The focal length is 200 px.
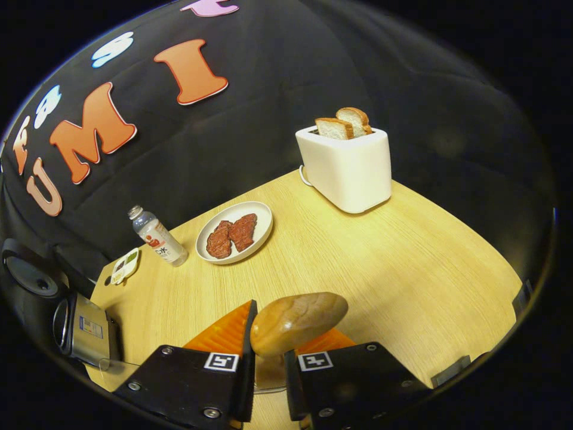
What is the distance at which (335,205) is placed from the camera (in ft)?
1.332

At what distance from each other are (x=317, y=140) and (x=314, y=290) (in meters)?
0.272

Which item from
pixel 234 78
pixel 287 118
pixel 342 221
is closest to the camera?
pixel 342 221

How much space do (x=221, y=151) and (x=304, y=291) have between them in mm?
494

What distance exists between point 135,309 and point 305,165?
586mm

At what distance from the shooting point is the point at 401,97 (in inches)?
16.55

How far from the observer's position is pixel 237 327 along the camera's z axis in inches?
3.80

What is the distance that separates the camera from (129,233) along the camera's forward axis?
1.864 feet

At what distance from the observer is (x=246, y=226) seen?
42.5 centimetres

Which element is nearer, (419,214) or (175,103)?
(419,214)

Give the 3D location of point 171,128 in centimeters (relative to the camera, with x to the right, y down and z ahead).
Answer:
(-32.7, -29.4, 43.7)

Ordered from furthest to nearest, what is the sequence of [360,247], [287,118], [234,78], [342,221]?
[287,118] > [234,78] > [342,221] > [360,247]

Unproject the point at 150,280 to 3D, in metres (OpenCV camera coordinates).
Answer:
(-0.350, 0.197, 0.384)

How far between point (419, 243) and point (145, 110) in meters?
0.744

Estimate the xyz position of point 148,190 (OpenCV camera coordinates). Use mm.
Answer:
(-454, -97, 515)

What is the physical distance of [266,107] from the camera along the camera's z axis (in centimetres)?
49.3

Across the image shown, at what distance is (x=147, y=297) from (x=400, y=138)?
941 millimetres

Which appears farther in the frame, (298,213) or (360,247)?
(298,213)

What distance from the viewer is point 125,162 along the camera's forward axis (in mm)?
433

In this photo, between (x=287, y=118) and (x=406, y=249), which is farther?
(x=287, y=118)

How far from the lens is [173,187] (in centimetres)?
54.3

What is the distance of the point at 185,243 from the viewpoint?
0.477 m

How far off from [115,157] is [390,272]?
773 millimetres
